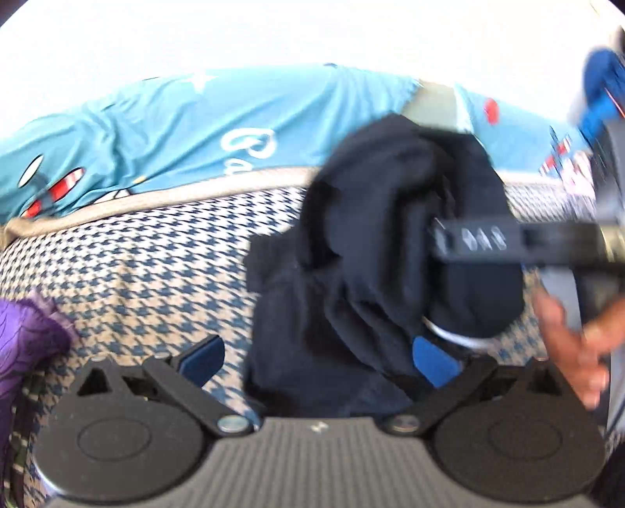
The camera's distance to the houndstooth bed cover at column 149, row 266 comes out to 285 mm.
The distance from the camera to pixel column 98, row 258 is 283 mm.
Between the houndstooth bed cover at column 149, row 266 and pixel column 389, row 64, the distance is 532 mm.
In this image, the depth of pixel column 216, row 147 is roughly 382 mm.
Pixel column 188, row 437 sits 51 mm from the camera.
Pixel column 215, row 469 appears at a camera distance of 44 mm.
